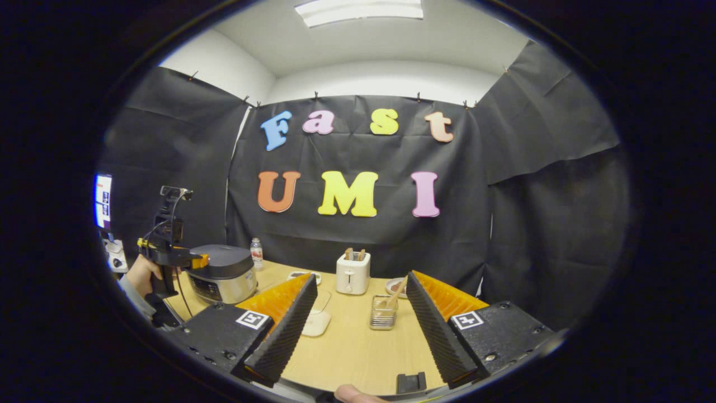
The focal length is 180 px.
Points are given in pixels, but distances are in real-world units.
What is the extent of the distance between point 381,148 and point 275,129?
842mm

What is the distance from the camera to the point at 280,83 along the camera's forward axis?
55.92 inches

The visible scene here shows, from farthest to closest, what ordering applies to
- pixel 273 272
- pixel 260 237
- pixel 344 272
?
1. pixel 260 237
2. pixel 273 272
3. pixel 344 272

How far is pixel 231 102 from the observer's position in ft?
3.397

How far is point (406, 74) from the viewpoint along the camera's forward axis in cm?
122.9

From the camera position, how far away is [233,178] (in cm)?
113.3

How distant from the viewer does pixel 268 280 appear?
0.713 metres

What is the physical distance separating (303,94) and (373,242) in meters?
1.659

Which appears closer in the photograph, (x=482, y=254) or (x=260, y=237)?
(x=482, y=254)

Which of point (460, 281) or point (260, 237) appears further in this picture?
point (260, 237)

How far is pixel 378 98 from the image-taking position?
1156mm

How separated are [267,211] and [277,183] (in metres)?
0.233

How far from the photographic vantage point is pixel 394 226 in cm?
102.9

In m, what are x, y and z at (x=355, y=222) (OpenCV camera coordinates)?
(-0.028, 0.112, 1.076)

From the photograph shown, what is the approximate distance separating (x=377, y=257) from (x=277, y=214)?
0.725 metres

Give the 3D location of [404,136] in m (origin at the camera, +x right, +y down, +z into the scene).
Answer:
(0.307, -0.545, 1.121)

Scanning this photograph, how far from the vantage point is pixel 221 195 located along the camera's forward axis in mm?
1134

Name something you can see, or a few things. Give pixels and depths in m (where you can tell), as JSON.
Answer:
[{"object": "small black block", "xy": [411, 382]}, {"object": "wooden table", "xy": [353, 347]}, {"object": "cooker", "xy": [224, 273]}, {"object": "holder", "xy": [382, 313], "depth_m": 0.442}]
